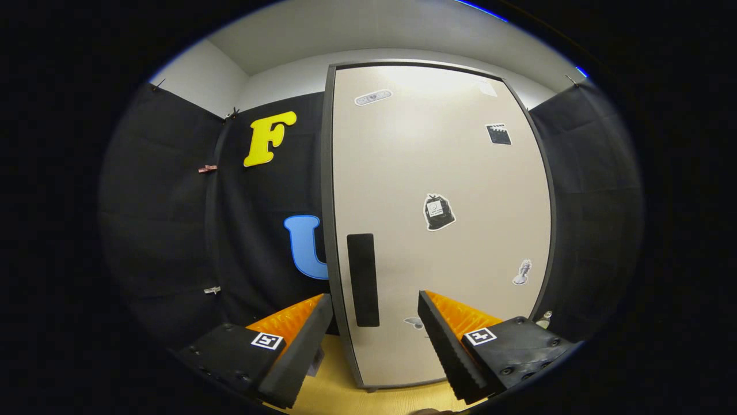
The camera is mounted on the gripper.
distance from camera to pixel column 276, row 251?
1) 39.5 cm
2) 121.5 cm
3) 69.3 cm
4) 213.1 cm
3

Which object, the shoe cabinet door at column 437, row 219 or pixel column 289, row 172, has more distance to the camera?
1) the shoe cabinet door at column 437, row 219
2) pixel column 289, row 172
2

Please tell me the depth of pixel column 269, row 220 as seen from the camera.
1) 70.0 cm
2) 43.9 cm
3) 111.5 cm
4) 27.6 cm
1

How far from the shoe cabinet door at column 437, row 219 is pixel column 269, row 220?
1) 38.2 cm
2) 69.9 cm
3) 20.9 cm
2

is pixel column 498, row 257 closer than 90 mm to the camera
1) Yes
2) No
2

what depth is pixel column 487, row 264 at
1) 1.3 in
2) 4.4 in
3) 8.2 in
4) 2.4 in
3

